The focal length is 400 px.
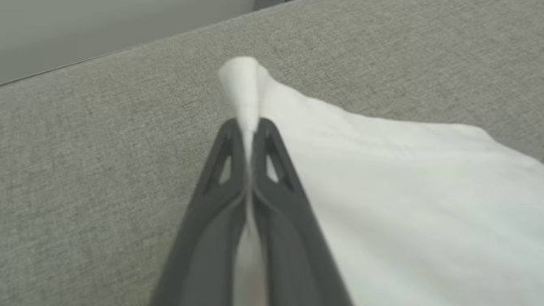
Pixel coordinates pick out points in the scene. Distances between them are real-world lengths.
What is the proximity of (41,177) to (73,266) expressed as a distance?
0.126 feet

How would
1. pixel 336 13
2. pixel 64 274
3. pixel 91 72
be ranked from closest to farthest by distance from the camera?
pixel 64 274
pixel 91 72
pixel 336 13

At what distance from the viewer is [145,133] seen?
0.16 metres

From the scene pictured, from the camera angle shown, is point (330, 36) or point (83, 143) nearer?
point (83, 143)

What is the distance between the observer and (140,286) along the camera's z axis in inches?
5.12

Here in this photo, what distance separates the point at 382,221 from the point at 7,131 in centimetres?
15.1

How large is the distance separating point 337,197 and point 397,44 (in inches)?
3.60

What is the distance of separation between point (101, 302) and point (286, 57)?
12.3 cm

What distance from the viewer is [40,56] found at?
1.548 feet

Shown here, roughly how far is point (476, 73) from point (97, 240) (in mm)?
173

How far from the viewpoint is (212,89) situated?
0.570 feet

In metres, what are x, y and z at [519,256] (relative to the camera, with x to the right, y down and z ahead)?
(0.084, 0.035, 0.141)

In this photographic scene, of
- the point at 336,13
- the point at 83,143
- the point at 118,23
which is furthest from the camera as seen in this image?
the point at 118,23

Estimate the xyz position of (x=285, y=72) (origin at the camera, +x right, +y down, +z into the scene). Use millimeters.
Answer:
(6, -37, 181)

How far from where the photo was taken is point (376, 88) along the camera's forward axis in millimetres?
176

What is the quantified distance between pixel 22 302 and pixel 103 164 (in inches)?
2.00

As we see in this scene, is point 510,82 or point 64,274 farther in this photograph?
point 510,82

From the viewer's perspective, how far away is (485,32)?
0.655 ft

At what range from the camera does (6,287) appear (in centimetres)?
12.8

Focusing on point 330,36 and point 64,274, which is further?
point 330,36

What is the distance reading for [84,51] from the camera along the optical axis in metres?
0.49

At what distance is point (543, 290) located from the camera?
13.8 centimetres

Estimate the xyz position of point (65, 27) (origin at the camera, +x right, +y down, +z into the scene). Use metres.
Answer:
(-0.242, -0.146, 0.445)
